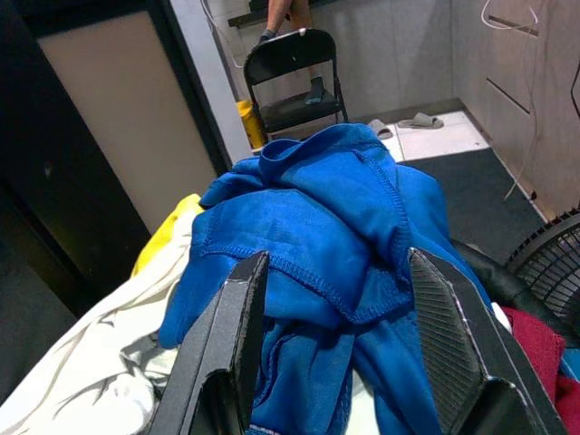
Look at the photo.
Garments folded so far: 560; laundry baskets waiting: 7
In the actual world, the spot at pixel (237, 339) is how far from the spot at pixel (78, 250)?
11.4 in
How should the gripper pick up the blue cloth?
Close the jaws on a raised fold and lift slowly, so that other fabric in the pile isn't dragged along.
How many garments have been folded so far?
560 garments
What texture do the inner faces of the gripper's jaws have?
They have a fine, ridged or grid-like texture.
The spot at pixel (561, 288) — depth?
18.2 in
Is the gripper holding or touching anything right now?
The jaws are open around a bunched-up piece of cloth, but it isn't clear whether they are touching it.
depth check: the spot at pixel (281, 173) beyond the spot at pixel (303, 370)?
Yep
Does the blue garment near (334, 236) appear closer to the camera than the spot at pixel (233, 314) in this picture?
Nope
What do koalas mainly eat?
Koalas mainly eat eucalyptus leaves.
